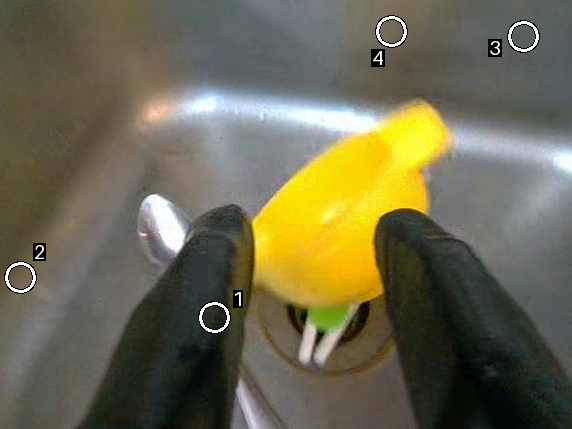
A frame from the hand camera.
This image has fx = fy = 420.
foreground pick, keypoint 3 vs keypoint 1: keypoint 1
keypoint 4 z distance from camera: 24 centimetres
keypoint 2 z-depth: 25 centimetres
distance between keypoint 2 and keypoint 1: 25 centimetres
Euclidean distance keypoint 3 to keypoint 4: 7 centimetres
